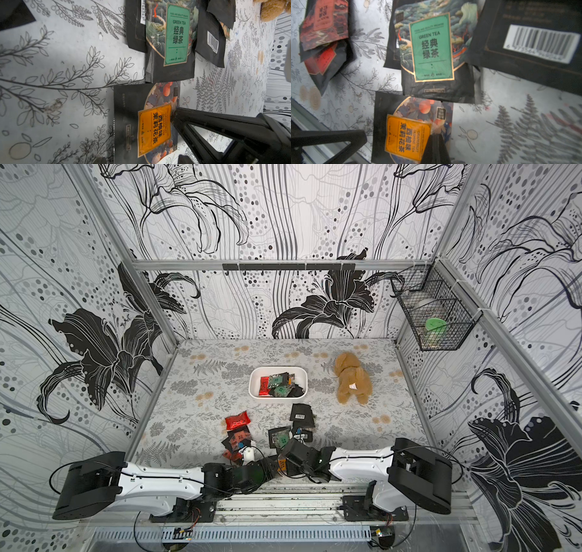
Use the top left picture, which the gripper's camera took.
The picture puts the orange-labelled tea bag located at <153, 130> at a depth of 13 cm.
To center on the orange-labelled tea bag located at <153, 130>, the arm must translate right.
